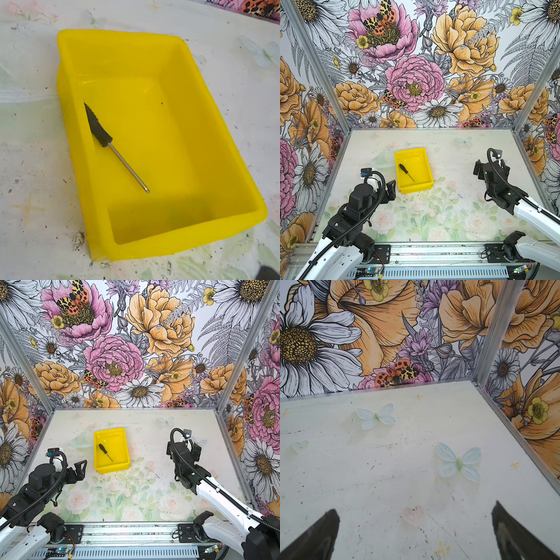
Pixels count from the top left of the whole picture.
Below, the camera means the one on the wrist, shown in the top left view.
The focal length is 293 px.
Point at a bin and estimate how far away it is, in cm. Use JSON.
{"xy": [179, 238], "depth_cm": 25.3}
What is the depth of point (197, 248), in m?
0.333
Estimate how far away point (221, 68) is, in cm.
53.0
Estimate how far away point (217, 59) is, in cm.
54.3
